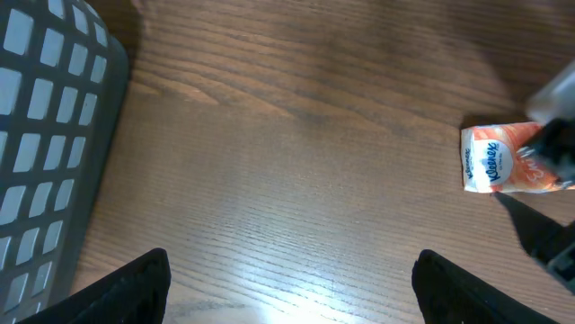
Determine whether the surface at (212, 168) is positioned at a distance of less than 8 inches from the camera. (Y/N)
N

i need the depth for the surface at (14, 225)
The surface at (14, 225) appears at a camera distance of 7.8 inches.

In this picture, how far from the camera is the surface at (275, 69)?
The depth at the surface at (275, 69) is 10.8 inches.

